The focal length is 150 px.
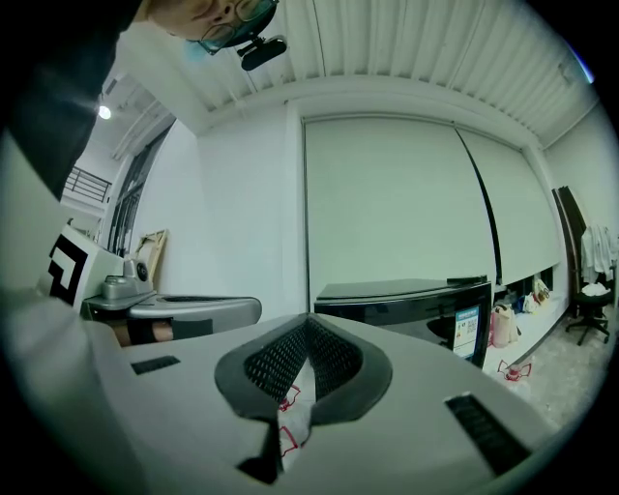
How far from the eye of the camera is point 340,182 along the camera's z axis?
1.05 meters

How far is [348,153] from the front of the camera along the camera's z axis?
1.09m

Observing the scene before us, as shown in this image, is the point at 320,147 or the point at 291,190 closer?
the point at 291,190

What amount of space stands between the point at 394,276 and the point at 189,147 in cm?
257.0

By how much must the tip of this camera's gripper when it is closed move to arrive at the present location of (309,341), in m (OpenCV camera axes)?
(0.006, 0.017, -0.011)

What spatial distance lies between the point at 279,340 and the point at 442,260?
4.075 ft

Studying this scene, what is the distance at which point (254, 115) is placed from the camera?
1185 millimetres

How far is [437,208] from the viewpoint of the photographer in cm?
90.1

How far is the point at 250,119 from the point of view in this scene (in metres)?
1.19

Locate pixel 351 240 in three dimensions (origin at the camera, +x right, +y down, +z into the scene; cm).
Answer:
(28.1, -3.4, 96.7)

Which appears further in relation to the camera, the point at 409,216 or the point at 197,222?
the point at 197,222

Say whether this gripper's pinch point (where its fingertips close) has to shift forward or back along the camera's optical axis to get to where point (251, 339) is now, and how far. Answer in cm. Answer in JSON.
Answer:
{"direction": "back", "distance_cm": 4.3}

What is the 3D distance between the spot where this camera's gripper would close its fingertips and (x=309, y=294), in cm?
88.3

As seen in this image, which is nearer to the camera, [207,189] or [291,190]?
[291,190]

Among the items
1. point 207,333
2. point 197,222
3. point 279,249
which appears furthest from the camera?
point 197,222

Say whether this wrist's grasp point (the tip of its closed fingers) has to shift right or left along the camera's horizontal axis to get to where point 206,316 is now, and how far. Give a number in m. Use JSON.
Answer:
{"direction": "left", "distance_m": 0.066}

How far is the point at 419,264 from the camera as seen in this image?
34.14 inches

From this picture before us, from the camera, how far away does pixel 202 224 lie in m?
1.07

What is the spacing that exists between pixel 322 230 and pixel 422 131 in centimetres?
146.8

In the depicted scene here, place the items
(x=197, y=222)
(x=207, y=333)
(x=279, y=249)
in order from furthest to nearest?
(x=197, y=222)
(x=279, y=249)
(x=207, y=333)

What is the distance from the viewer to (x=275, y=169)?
1.02 metres

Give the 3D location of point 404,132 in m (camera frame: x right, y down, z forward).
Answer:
(0.910, -1.082, 1.050)

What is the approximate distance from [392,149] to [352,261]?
1.04 metres

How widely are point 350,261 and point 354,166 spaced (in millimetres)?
749

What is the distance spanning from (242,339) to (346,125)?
5.484ft

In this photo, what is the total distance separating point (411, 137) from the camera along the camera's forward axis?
1.03m

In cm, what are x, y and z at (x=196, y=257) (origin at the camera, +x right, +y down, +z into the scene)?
(-94.2, 10.3, 103.6)
